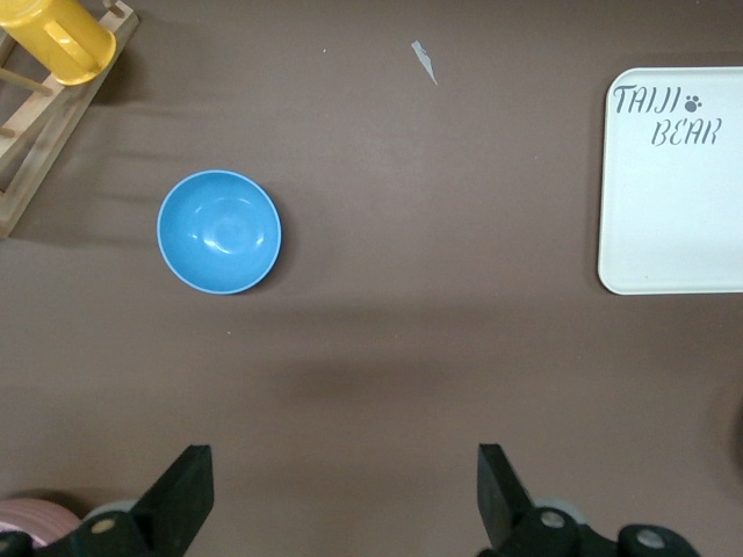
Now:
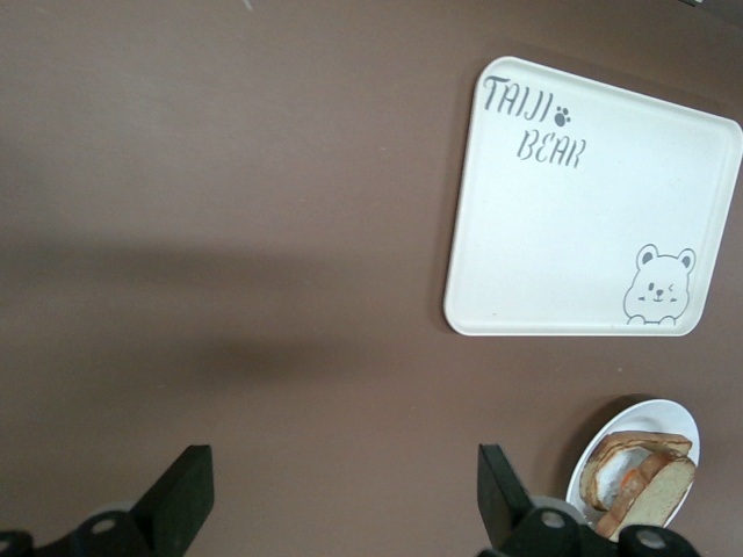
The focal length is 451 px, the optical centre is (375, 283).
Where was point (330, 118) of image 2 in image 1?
[494, 143]
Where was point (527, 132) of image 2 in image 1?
[659, 123]
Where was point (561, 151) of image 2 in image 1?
[695, 132]
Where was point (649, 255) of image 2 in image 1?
out of view
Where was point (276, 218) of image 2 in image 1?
[463, 216]
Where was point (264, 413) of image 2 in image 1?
[463, 356]
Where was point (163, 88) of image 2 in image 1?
[388, 144]
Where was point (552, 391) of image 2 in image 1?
[717, 346]
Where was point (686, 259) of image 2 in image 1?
out of view
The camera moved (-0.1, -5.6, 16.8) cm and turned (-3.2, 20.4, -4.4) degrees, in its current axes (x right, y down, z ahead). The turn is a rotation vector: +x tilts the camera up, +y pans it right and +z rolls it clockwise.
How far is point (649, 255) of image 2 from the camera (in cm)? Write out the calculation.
Match in image 1: out of view, so can't triangulate
Depth ≈ 52.9 cm
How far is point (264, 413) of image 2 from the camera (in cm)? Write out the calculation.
Match in image 1: (463, 356)
Lens distortion: small
With the camera's turn undone = (463, 356) rotated by (3.2, -20.4, 4.4) degrees = (296, 330)
Shift in y = 330 − 413 = -83 px
Pixels from centre = 330 − 283 = 47 px
Depth = (focal length × move down − pixels from centre × move ahead) / shift = (451 × (-5.6) − 47 × 16.8) / (-83) = (-2525.6 − 789.6) / (-83) = -3315.2 / (-83) = 39.9 cm
